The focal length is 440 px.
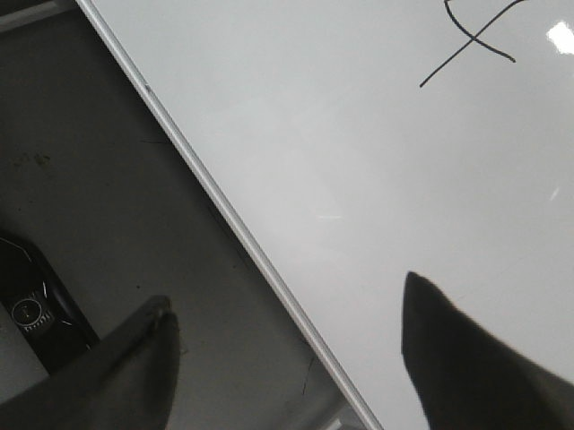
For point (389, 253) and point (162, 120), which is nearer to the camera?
point (389, 253)

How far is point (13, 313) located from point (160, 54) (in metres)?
0.632

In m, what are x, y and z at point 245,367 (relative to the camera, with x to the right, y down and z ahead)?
(-0.099, 0.413, 1.123)

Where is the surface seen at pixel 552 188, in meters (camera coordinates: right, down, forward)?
(0.192, -0.012, 0.319)

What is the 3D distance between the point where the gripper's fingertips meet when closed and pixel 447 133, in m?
0.275

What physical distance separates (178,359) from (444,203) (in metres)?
0.296

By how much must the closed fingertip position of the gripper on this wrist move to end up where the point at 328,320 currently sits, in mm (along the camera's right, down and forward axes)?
(42, 86, 335)

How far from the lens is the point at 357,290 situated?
1.391ft

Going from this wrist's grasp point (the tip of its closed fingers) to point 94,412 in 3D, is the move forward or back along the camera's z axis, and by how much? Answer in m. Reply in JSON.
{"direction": "back", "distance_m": 0.047}

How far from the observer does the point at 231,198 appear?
47.3cm

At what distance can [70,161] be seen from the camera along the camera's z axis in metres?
1.131

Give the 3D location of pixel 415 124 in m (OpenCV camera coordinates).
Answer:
(0.106, -0.065, 0.356)

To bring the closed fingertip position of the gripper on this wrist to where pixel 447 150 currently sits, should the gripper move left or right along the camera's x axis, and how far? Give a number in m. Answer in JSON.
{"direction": "right", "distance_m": 0.126}

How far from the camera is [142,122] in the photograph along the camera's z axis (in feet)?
3.997

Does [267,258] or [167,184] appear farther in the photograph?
[167,184]

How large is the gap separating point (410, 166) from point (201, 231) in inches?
34.87

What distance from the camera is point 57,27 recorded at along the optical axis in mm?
1223

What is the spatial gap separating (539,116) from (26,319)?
35.09 inches

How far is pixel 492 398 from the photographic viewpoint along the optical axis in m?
0.071

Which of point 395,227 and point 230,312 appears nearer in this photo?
point 395,227

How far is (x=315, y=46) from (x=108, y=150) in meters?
0.928

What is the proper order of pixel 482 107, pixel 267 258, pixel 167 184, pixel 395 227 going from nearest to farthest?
pixel 482 107 < pixel 395 227 < pixel 267 258 < pixel 167 184

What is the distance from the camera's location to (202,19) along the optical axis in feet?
1.411

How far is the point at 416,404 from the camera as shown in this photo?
422 mm

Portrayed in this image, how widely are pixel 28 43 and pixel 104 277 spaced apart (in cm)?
66.3

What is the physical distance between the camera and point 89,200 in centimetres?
111.8

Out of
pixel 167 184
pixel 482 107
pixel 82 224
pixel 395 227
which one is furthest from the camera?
pixel 167 184
